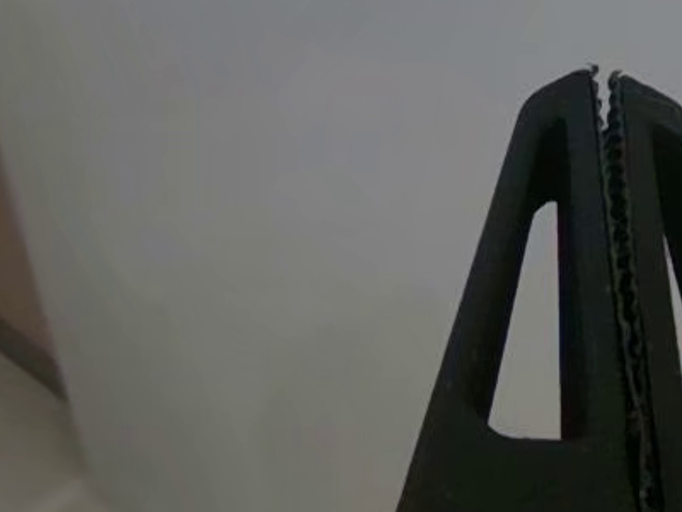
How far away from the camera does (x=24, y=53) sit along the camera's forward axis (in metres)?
0.62

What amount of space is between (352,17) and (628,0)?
12.6 centimetres

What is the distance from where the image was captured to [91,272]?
0.76 metres

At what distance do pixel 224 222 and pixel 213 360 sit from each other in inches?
5.86

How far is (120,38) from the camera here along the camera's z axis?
1.823ft

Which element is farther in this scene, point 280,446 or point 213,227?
point 280,446

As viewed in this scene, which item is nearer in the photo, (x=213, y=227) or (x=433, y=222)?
(x=433, y=222)

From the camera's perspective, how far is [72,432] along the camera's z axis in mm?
1071

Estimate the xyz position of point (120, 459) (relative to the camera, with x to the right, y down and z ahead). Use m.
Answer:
(-0.181, 0.169, 0.972)

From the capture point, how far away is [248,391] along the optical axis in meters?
0.74

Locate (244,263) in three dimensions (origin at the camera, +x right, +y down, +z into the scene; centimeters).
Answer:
(-5.2, 0.3, 63.5)

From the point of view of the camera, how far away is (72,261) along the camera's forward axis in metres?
0.78

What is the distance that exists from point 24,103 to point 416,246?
0.888 ft

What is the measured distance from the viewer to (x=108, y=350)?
834mm

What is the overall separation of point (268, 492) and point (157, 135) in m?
0.34

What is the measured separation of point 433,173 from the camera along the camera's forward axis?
480 mm

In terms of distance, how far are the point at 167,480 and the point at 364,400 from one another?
0.32m

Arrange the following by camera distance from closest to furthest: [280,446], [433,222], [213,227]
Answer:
1. [433,222]
2. [213,227]
3. [280,446]

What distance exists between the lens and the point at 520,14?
0.39 m

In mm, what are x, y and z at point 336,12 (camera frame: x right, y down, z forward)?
(-1, -99, 445)

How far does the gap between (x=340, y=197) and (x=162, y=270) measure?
20.1 centimetres

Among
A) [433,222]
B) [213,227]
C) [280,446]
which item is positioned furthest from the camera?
[280,446]
